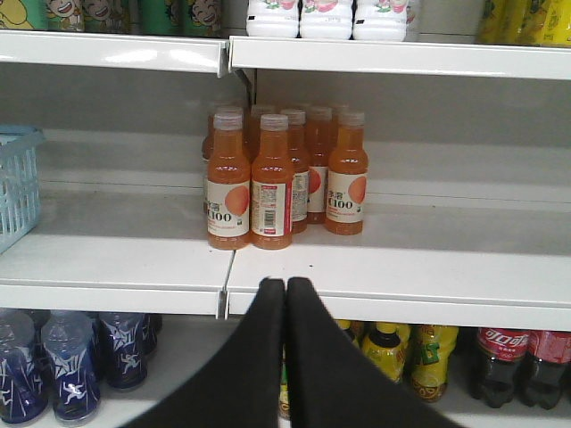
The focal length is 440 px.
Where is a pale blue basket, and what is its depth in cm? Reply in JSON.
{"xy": [19, 140], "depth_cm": 61.0}
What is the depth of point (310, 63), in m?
0.451
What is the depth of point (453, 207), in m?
0.872
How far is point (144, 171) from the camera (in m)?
0.865
